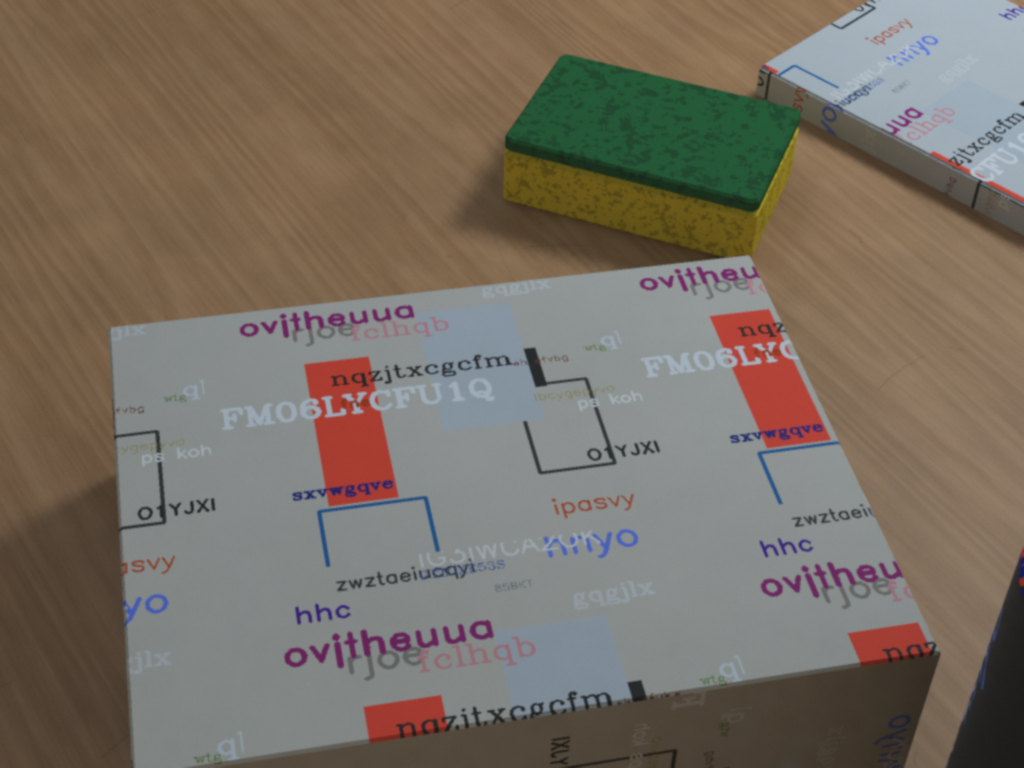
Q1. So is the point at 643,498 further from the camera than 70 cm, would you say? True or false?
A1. false

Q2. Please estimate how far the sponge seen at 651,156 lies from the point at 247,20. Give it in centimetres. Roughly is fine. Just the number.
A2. 22

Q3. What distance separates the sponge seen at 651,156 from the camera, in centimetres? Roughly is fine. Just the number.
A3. 65

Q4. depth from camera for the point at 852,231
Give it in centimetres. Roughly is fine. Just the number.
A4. 67

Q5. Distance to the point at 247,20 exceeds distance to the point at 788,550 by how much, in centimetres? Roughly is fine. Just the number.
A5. 30

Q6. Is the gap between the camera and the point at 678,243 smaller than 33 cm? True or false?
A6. false

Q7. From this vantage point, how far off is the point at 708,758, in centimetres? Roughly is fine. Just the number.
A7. 45

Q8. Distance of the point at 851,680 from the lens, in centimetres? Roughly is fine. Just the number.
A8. 44

